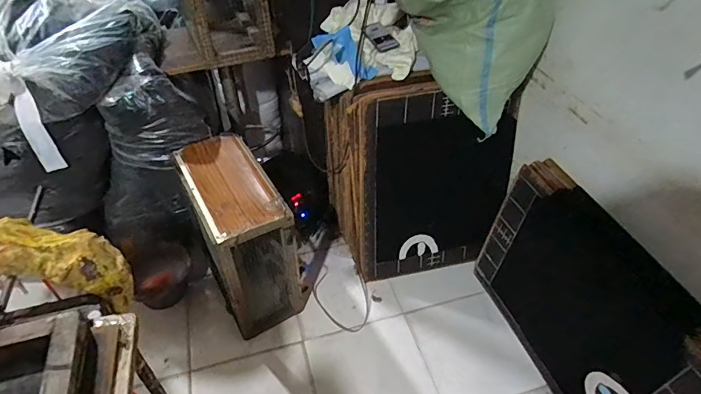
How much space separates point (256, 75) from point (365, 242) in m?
1.060

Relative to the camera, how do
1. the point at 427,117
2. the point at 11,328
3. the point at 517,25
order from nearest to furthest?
the point at 11,328 → the point at 517,25 → the point at 427,117

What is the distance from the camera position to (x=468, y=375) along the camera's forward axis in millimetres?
1494

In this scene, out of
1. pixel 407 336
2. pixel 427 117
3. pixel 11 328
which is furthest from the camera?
pixel 407 336

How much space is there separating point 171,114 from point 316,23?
60.0 centimetres

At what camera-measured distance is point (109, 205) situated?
1646 mm

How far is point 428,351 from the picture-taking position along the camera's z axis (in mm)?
1559

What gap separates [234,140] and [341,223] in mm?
624

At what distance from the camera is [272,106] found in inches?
83.86

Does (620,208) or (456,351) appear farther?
(456,351)

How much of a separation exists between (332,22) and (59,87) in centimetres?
89.1

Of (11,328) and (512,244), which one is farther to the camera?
(512,244)

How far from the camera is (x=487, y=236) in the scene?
1690 mm

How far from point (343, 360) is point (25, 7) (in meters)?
1.655

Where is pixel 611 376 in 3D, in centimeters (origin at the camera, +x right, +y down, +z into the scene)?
(75.2, 51.6, 121.6)

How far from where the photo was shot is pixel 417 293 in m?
1.765

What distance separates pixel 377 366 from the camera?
1.522 m

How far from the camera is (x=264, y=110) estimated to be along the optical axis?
2.114 m

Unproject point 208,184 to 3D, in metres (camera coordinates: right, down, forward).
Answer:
(-0.456, -0.042, 1.356)

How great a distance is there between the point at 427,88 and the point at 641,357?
0.987 metres

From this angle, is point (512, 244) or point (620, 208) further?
point (512, 244)

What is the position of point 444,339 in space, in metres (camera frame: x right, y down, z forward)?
(0.353, 0.538, 1.595)

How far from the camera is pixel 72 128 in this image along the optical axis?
1416 mm
